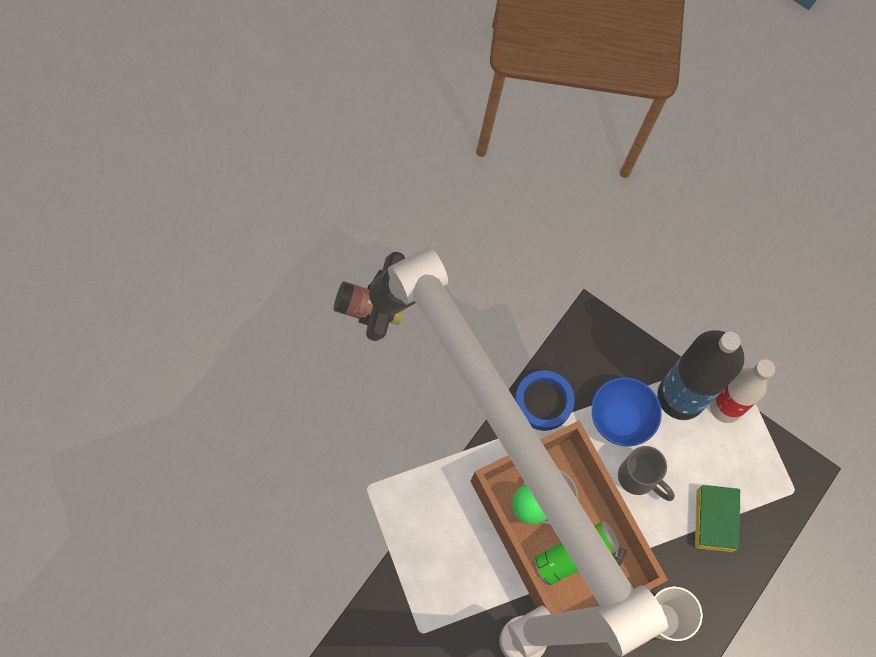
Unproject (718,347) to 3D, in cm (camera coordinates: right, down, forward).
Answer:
(43.7, 2.9, 214.8)

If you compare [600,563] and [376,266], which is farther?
[376,266]

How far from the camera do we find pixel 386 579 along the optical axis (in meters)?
2.284

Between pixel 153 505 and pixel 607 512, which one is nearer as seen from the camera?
pixel 607 512

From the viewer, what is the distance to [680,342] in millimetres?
3467

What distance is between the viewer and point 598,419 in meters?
2.387

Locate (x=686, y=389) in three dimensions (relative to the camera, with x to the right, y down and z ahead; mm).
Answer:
(410, 101, 2274)

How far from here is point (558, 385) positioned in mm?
2400

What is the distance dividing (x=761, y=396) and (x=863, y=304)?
4.541ft

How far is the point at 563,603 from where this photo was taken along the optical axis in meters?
2.291

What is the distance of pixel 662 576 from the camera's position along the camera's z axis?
7.366 ft

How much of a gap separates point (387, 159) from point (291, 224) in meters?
0.306

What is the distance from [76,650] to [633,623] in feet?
6.288

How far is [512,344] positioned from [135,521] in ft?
3.301

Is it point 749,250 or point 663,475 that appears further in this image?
point 749,250

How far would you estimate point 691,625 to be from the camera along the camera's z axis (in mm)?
2231

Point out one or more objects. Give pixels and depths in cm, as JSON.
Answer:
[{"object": "ball", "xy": [527, 506], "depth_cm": 225.7}, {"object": "bowl", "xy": [626, 412], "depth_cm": 240.5}]

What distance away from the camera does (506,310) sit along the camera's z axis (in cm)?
345.8
